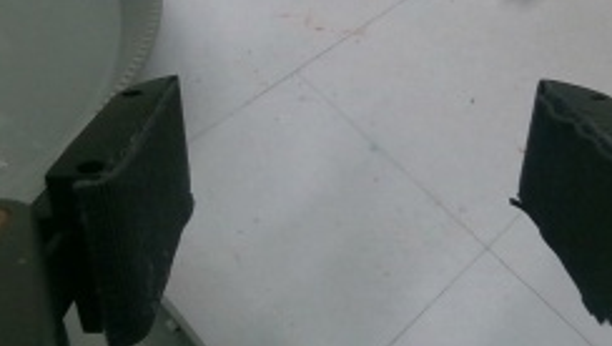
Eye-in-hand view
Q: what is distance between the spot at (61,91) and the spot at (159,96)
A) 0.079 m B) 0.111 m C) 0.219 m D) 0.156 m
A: B
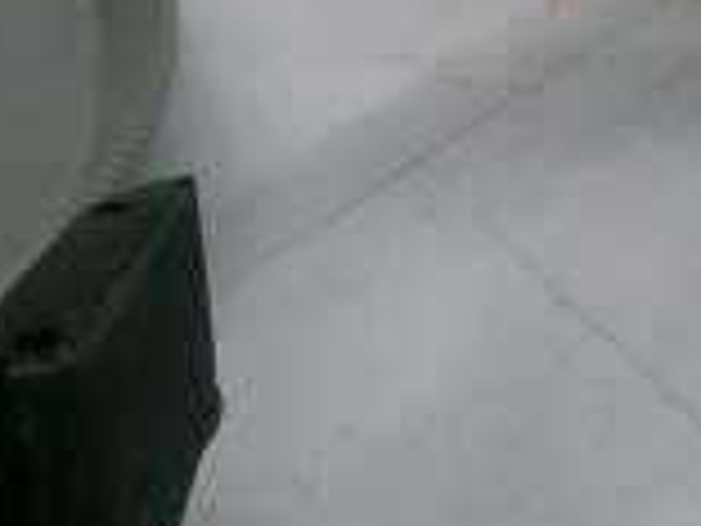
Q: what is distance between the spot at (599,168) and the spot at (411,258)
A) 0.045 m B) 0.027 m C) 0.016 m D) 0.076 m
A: A
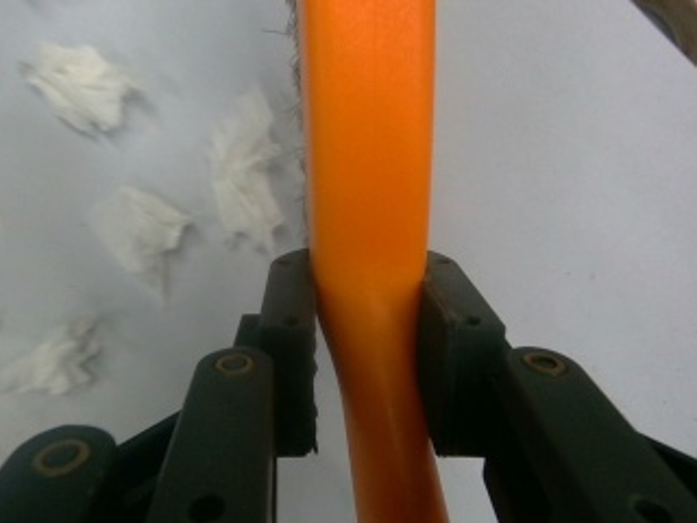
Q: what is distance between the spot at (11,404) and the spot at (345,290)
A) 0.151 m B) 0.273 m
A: A
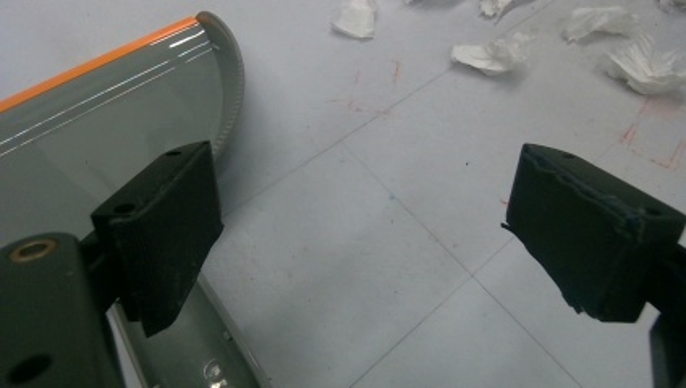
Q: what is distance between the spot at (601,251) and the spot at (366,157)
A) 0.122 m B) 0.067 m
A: A
